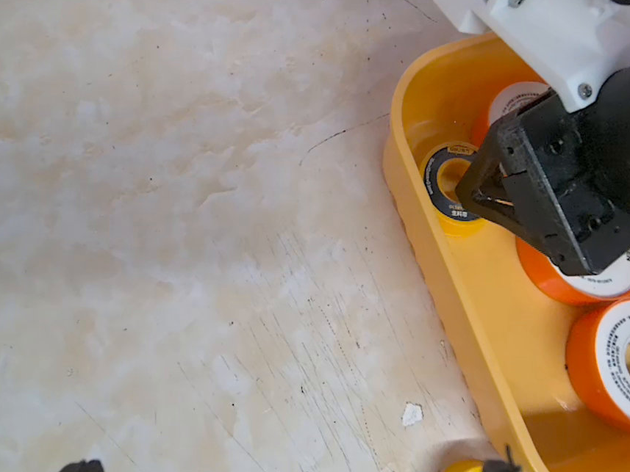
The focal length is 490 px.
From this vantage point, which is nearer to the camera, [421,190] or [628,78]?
[628,78]

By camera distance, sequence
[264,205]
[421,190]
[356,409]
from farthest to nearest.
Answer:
[264,205]
[356,409]
[421,190]

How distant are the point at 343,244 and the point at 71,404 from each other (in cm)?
17.9

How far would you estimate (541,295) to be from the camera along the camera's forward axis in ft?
1.047

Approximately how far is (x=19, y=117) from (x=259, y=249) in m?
0.177

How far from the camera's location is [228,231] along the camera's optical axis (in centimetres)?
30.5

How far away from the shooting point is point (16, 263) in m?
0.282

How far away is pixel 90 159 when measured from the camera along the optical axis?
0.305 meters

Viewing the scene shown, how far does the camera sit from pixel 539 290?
0.319 metres

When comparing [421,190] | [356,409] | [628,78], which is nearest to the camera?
[628,78]

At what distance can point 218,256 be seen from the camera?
30.0 cm

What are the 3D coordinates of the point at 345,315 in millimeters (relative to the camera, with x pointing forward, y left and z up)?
(301, -17, -44)

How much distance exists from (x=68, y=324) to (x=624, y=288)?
1.055ft

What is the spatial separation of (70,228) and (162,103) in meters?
0.097

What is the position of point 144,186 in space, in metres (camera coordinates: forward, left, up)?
(0.305, 0.109, 0.030)

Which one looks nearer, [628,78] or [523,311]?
[628,78]

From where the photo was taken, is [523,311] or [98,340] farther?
[523,311]

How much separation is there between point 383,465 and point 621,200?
175 mm

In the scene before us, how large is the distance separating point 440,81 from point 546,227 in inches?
4.79

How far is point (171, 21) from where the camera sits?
339 mm

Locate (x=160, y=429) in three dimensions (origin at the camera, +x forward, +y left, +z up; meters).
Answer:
(0.270, 0.086, -0.099)

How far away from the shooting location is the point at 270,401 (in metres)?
0.283

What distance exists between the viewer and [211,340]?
287mm
